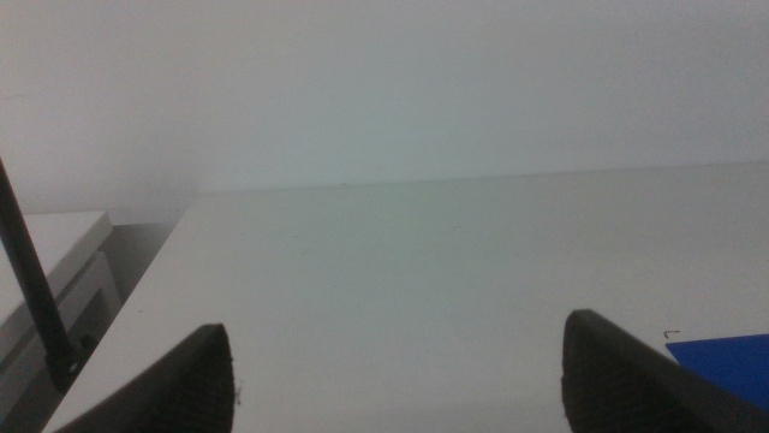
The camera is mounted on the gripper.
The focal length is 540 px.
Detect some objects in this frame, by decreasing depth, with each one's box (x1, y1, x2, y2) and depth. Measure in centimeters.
- white cabinet: [0, 212, 121, 423]; 56.6 cm
- black metal pole: [0, 160, 83, 391]; 45.3 cm
- blue mat: [667, 334, 769, 411]; 34.8 cm

